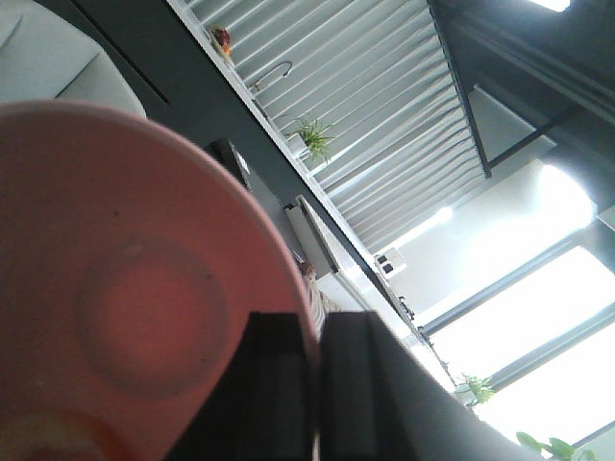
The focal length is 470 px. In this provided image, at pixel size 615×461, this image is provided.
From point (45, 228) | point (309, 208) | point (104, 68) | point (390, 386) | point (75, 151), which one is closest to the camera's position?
point (390, 386)

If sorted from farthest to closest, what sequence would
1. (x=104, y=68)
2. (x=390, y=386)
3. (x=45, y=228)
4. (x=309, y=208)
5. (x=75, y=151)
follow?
(x=309, y=208)
(x=104, y=68)
(x=45, y=228)
(x=75, y=151)
(x=390, y=386)

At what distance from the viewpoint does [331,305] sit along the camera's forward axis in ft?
6.417

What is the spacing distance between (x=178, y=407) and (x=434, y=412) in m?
0.120

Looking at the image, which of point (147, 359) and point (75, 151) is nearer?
point (75, 151)

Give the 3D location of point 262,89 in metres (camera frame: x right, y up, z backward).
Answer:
(-0.328, 1.016, -3.718)

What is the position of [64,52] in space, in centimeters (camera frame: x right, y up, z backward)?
(-45.4, 31.6, -90.3)

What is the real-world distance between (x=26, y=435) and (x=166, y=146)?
106 millimetres

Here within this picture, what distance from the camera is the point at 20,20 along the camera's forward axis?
0.823 m

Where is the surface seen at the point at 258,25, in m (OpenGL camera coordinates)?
(-0.338, 1.406, -3.451)

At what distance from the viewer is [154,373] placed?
0.177m

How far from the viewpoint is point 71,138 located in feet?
0.441

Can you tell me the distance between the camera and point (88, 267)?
0.174 m

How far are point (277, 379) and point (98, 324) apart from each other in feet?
0.364

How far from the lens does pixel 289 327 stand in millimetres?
109

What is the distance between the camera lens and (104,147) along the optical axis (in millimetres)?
138

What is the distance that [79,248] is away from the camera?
17.0 cm

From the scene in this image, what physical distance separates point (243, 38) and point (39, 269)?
11.718 feet

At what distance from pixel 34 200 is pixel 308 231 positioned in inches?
90.65

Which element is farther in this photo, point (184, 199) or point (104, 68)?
point (104, 68)

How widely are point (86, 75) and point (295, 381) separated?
1.018m

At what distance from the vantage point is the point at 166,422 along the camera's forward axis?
6.67 inches

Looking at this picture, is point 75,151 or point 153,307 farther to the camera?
point 153,307
